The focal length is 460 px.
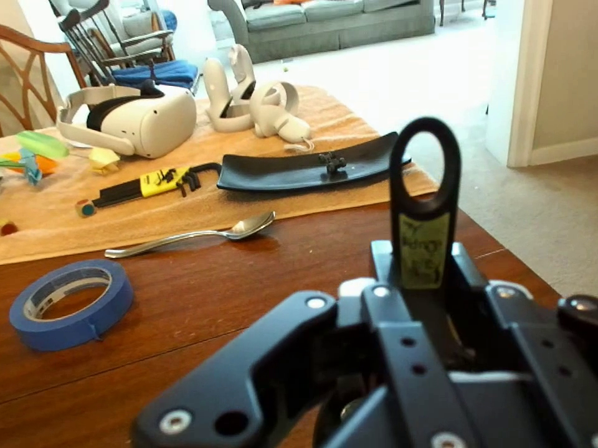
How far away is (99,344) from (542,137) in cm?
213.4

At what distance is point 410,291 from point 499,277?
31.8 centimetres

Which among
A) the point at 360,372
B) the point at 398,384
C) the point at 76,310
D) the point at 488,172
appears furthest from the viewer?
the point at 488,172

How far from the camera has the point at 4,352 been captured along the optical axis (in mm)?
450

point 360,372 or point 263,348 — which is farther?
point 360,372

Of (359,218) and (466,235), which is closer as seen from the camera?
(466,235)

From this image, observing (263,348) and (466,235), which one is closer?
(263,348)

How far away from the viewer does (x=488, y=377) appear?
0.10 m

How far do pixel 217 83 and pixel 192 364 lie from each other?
0.57 metres

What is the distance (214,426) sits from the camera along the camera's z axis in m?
0.08

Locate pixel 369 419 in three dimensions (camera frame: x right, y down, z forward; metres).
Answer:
(0.013, 0.036, 0.084)

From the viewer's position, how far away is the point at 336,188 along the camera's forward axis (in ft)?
2.01

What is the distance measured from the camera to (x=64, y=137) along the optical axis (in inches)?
34.03

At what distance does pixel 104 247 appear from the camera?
57.4cm

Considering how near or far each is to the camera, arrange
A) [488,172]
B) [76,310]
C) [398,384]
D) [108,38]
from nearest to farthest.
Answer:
[398,384]
[76,310]
[488,172]
[108,38]

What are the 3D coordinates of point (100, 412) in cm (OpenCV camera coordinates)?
(-15.6, 15.0, 37.4)

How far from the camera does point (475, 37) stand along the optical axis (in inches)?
166.18

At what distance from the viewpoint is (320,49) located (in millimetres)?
4368

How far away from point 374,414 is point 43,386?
0.41 metres

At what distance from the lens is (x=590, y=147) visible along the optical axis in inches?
82.66

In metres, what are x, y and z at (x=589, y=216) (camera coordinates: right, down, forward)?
(1.131, -0.028, 1.705)

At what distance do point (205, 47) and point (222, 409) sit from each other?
449.6cm

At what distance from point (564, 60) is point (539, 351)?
2191 mm
